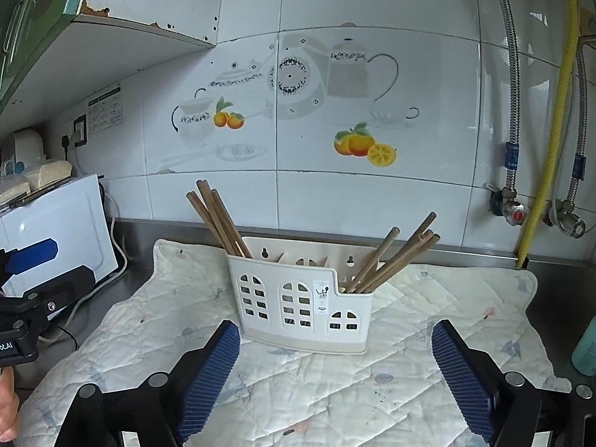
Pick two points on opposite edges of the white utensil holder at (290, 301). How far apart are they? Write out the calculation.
Real size ≈ 15.6 cm
Opposite edges: (294, 349), (303, 241)
Apparent size = √((303 - 294)² + (349 - 241)²) = 108 px
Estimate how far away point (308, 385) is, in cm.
32.3
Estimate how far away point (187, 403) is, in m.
0.061
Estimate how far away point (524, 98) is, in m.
0.324
